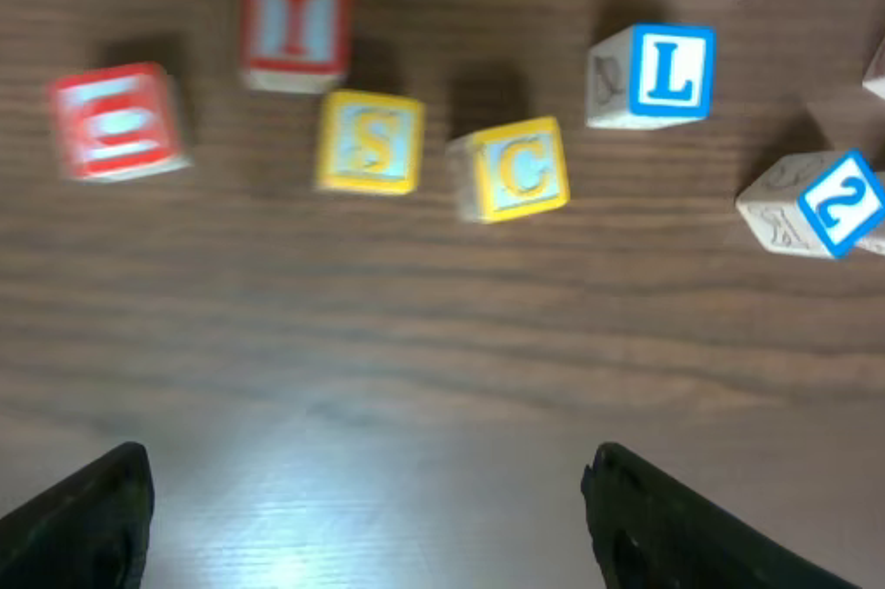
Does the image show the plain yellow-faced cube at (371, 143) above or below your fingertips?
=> Above
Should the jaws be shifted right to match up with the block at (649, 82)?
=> Yes
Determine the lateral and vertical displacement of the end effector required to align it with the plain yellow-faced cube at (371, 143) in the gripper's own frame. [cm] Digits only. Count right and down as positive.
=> 0.2, -3.1
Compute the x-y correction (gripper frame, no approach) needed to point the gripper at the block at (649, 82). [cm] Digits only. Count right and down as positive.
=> 9.6, -4.8
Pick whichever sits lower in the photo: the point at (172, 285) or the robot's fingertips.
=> The robot's fingertips
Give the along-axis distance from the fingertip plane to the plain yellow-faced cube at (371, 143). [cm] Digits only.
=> 11.0
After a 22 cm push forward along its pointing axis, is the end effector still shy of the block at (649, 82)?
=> No
